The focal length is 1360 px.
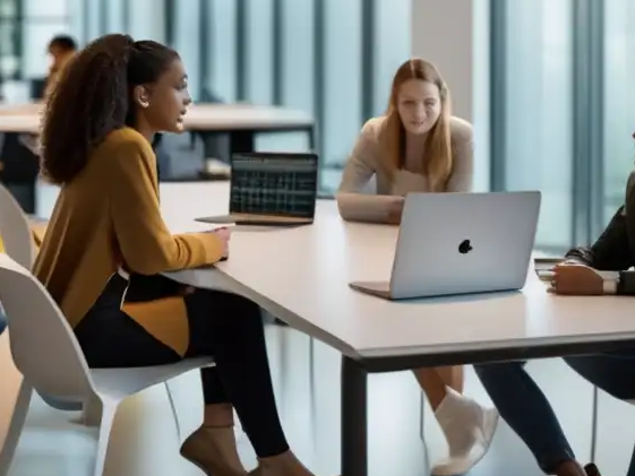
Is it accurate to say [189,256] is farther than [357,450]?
Yes

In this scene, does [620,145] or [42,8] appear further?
[42,8]

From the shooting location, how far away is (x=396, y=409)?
15.0 feet

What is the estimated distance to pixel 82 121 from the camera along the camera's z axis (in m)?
3.17

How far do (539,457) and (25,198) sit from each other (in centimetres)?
443

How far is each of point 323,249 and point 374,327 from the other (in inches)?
39.2

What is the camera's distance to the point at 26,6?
16254mm

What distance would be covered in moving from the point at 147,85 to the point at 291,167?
0.76 meters

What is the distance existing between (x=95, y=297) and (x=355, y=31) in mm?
7273

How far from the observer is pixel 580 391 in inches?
191

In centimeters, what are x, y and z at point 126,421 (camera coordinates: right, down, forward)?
(-62, 60, 448)

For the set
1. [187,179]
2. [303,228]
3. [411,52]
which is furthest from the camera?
[411,52]

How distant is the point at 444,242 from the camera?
272 cm

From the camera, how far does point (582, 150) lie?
7.69 m

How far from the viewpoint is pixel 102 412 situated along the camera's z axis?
2934mm

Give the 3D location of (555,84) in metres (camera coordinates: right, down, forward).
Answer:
(1.39, -0.90, 7.91)

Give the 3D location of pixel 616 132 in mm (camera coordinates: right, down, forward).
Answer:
(1639, -577, 7456)

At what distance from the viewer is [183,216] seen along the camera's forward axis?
13.4 ft

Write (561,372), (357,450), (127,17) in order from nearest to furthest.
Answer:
(357,450), (561,372), (127,17)

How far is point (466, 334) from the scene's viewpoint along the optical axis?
2.40m

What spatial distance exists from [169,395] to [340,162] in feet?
20.7

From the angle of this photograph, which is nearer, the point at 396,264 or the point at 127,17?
the point at 396,264

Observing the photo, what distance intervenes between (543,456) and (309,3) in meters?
8.09
